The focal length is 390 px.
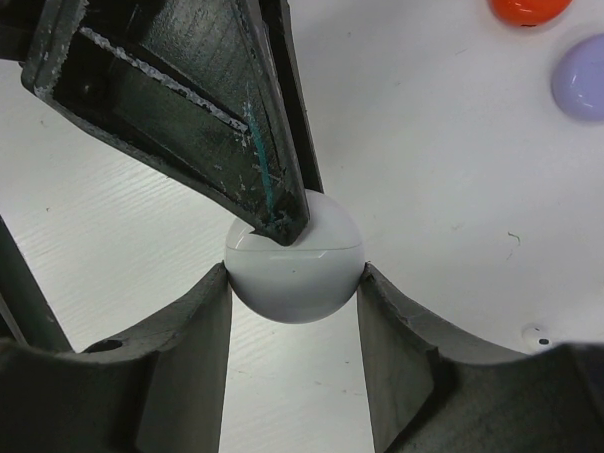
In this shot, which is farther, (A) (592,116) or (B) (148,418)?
(A) (592,116)

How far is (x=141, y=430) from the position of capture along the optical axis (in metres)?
0.061

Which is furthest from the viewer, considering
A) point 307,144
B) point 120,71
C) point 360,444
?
point 360,444

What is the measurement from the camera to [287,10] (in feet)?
0.436

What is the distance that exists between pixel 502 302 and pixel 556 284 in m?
0.036

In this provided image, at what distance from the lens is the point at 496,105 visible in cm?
24.5

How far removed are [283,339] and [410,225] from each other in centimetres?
11.4

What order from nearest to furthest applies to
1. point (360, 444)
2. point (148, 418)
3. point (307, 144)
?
1. point (148, 418)
2. point (307, 144)
3. point (360, 444)

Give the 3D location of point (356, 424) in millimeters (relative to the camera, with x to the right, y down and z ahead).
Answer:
(37, 136, 266)

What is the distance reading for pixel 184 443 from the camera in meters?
0.079

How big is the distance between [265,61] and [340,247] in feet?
0.199

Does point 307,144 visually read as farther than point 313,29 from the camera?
No

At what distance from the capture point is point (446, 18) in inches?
9.54

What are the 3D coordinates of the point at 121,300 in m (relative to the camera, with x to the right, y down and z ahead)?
(-0.125, 0.051, 0.269)

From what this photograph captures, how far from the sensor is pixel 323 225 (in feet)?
0.418

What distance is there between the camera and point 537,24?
0.229 meters

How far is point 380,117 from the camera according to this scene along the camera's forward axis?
0.250 meters

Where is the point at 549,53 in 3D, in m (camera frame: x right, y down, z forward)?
(0.154, -0.108, 0.240)

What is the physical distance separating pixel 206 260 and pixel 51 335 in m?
0.128

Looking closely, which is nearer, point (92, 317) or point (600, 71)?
point (600, 71)

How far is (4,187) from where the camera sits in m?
0.268

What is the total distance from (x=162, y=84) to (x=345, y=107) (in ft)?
0.536

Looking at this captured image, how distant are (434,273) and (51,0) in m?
0.235
